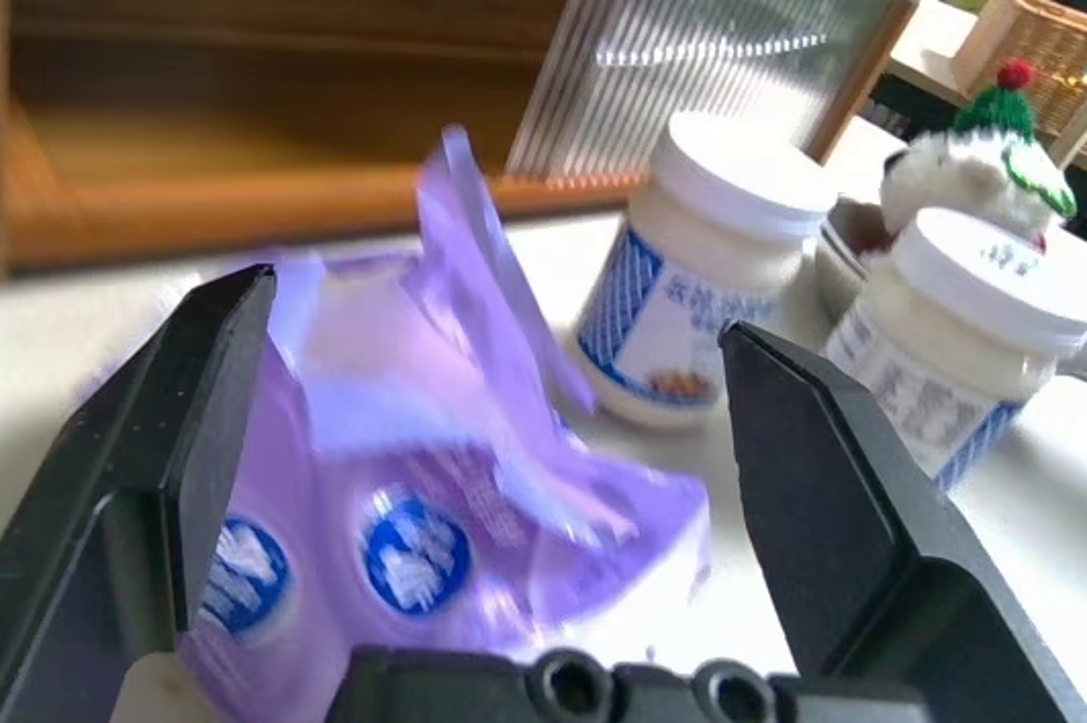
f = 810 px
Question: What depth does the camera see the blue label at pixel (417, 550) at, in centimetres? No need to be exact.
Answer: 15 cm

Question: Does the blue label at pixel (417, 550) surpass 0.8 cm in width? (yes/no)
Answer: yes

